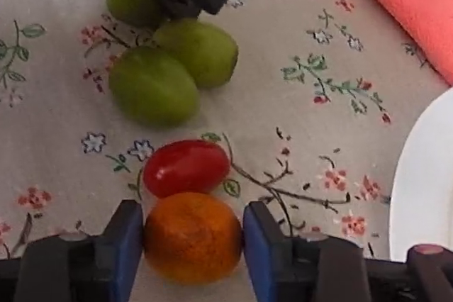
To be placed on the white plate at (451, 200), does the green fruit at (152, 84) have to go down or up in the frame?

down

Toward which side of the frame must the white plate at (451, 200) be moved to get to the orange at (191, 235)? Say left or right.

left

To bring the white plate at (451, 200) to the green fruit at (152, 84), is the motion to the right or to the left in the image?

left

